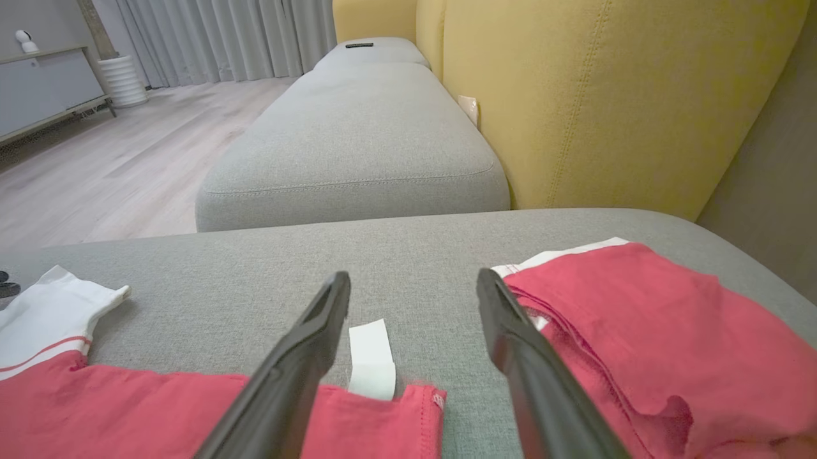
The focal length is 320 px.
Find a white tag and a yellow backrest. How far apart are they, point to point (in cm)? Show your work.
White tag: at (371, 357), depth ≈ 20.3 cm
Yellow backrest: at (606, 96), depth ≈ 39.6 cm
Difference across the image ≈ 38.7 cm
Depth difference = 39.6 - 20.3 = 19.3 cm
Straight-line distance = √(difference across the image² + depth difference²) = √(38.7² + 19.3²) = 43.2 cm
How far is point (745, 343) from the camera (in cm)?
17.0
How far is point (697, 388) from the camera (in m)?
0.139
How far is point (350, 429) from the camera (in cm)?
15.8
